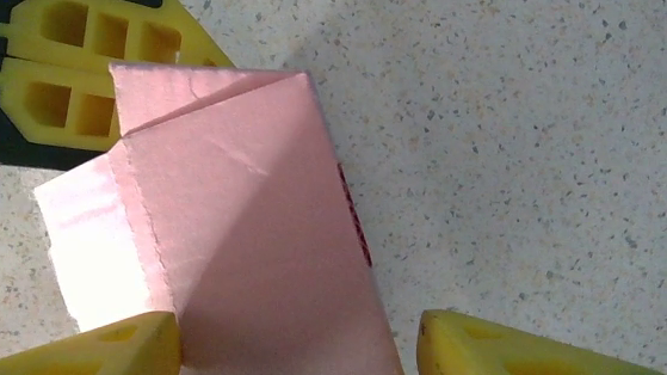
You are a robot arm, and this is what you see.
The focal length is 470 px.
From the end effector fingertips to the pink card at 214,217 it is 2.9 cm.
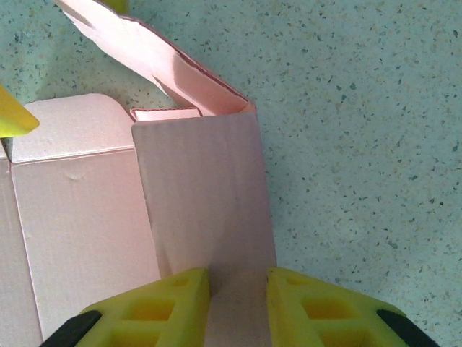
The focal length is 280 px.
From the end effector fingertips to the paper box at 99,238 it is 14.0 cm.
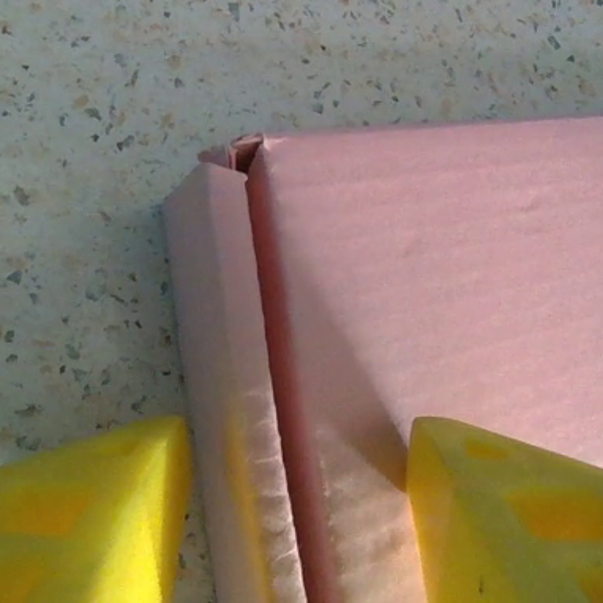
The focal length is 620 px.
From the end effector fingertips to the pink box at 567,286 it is 5.8 cm.
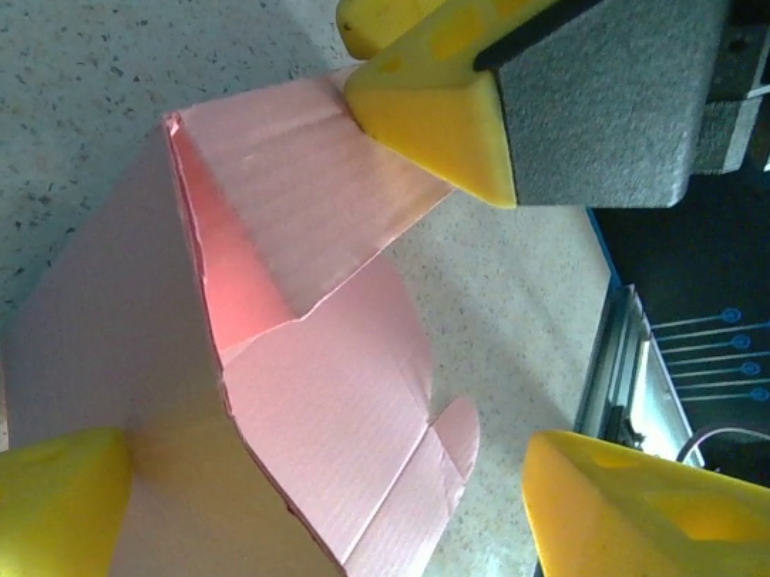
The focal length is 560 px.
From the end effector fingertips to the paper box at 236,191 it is 4.7 cm.
